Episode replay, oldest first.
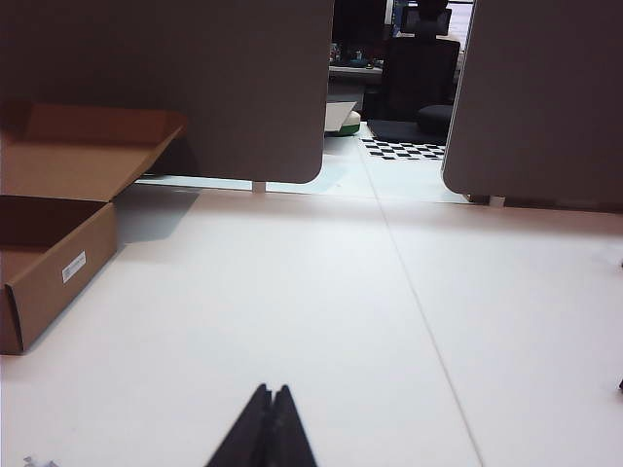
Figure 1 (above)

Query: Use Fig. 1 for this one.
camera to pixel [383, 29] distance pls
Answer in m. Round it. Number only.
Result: 3.94
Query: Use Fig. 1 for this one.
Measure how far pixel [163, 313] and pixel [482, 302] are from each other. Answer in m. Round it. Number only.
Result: 0.33
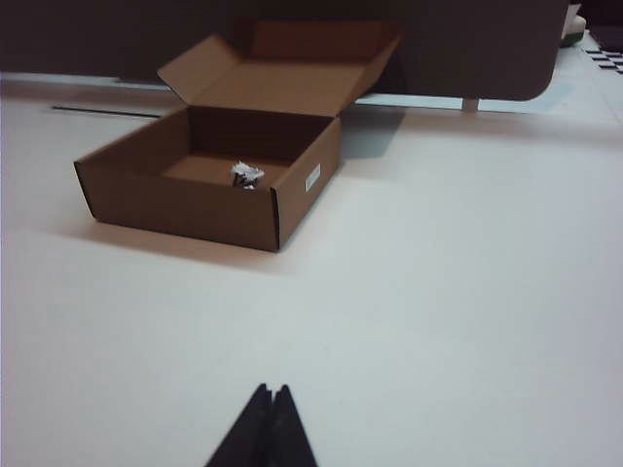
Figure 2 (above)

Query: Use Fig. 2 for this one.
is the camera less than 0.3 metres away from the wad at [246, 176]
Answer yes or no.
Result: no
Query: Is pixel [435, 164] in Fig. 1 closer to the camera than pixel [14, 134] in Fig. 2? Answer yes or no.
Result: no
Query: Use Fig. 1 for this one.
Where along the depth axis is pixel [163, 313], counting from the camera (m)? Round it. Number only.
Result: 0.42
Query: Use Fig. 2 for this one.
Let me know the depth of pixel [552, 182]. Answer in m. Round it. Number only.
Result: 0.48
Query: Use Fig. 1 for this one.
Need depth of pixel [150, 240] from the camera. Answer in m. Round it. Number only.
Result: 0.55
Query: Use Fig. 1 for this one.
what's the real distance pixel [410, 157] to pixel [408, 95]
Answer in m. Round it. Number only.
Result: 2.23
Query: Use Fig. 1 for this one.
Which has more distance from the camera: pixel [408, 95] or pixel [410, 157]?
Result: pixel [408, 95]
